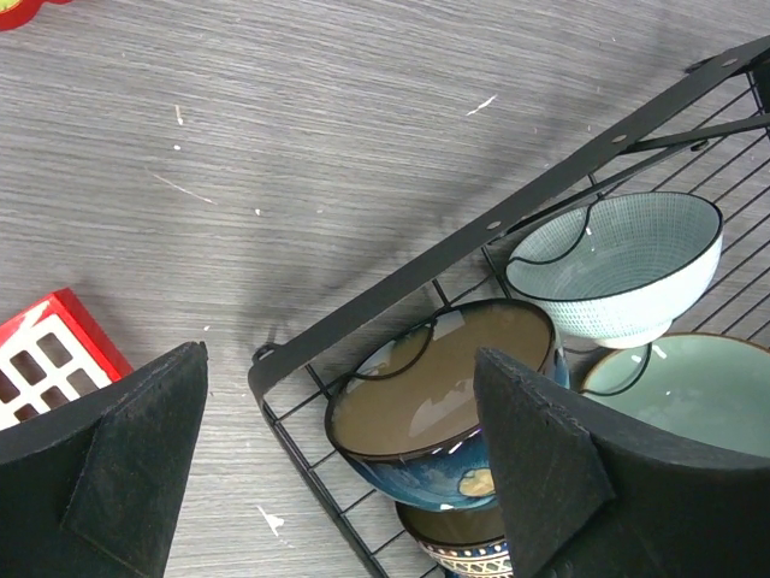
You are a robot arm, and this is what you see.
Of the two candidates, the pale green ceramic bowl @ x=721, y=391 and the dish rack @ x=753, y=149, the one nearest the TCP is the pale green ceramic bowl.
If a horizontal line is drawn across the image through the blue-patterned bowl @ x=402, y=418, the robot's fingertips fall above it.
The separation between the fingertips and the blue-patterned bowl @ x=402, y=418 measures 105 mm.
